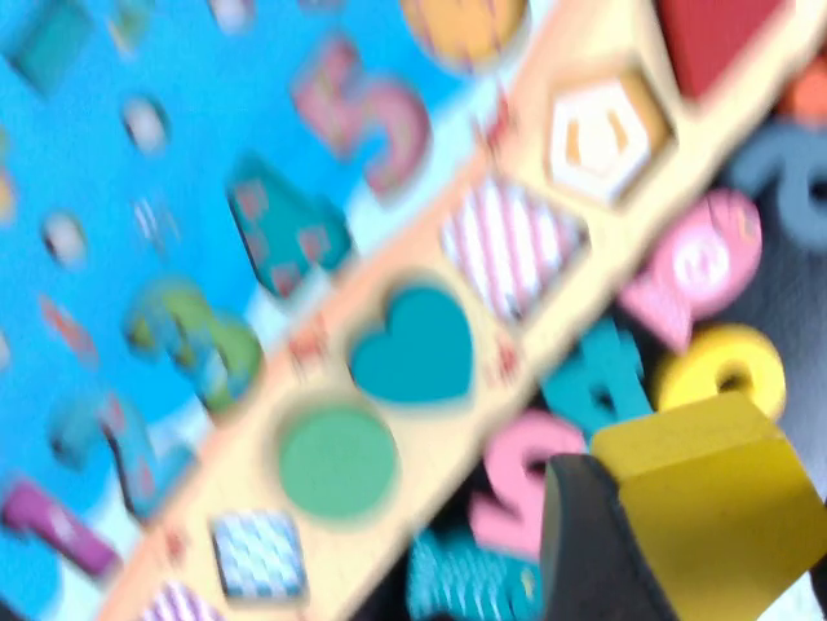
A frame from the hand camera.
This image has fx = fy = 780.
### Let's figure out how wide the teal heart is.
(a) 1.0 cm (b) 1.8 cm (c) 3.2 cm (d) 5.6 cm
c

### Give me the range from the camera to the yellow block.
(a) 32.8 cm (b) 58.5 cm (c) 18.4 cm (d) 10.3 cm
d

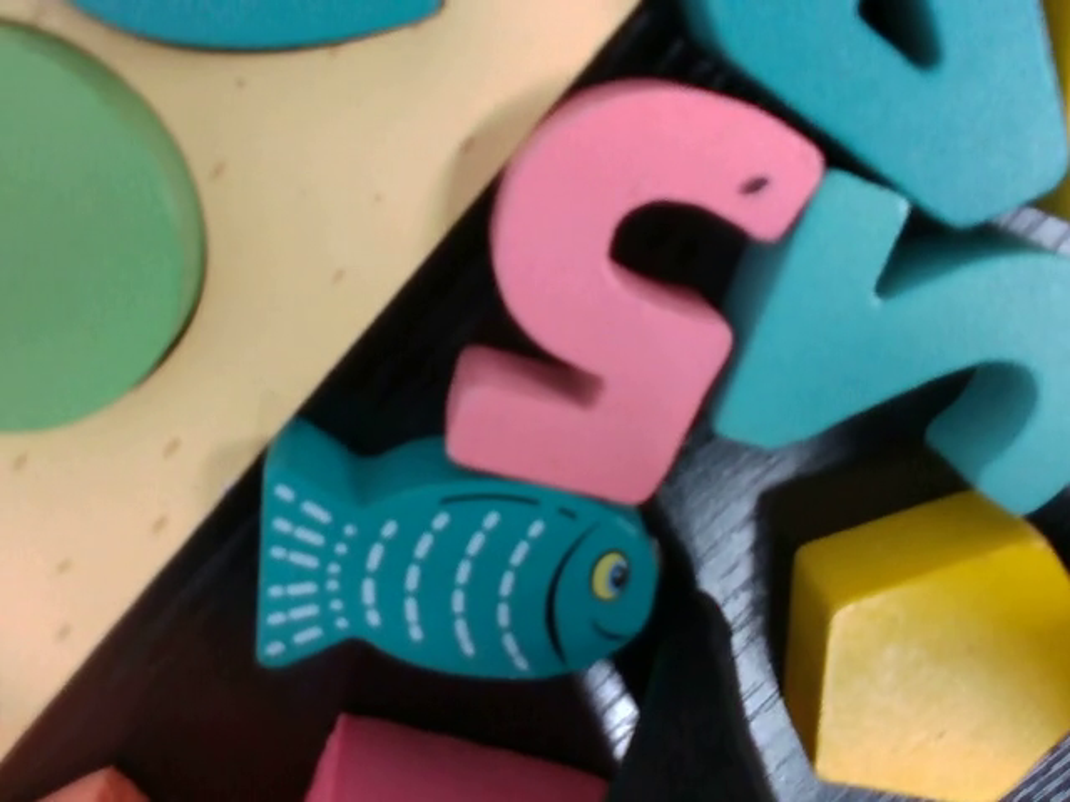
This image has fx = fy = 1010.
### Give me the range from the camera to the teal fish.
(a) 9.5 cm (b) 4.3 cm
a

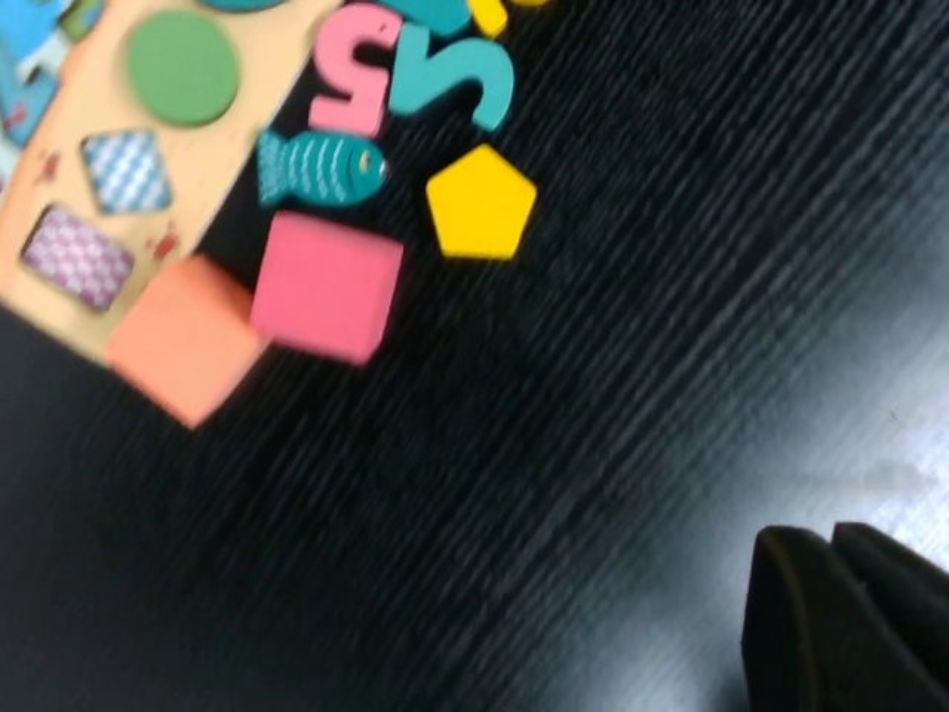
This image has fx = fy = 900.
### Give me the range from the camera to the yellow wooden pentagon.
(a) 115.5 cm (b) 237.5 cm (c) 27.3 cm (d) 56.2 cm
c

